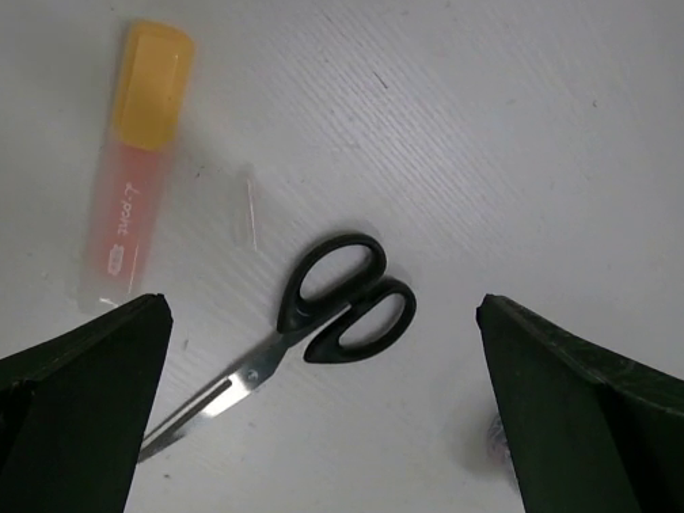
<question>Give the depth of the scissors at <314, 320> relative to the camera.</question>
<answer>~0.250 meters.</answer>
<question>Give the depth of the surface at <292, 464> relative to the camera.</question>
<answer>~0.281 meters.</answer>
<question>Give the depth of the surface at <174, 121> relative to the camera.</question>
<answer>~0.202 meters.</answer>
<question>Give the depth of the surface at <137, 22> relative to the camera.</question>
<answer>~0.193 meters.</answer>
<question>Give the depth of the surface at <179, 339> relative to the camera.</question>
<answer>~0.241 meters.</answer>
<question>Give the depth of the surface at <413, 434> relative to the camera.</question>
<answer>~0.298 meters.</answer>
